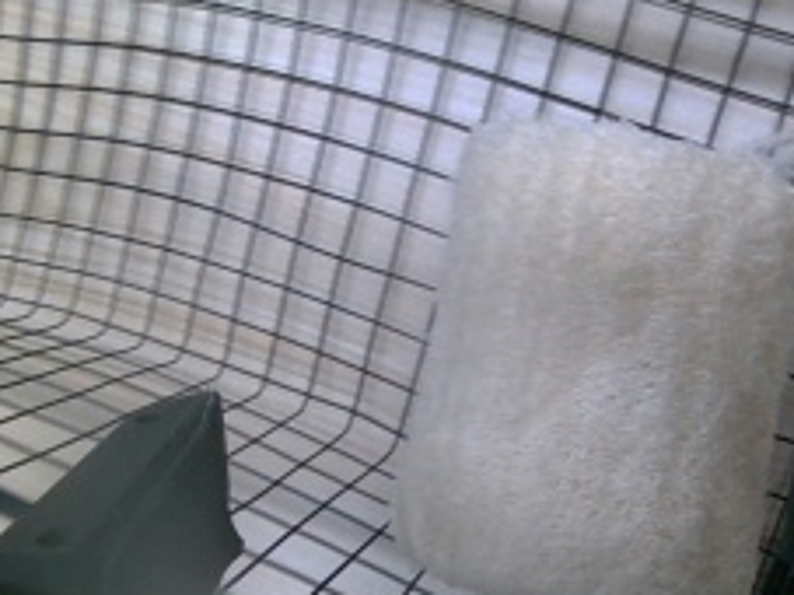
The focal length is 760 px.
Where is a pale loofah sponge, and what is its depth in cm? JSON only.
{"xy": [585, 449], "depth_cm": 11.5}
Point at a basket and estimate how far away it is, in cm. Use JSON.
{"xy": [78, 183], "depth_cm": 21.6}
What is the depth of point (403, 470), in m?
0.13
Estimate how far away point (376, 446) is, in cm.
19.6
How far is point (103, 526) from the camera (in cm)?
6.8
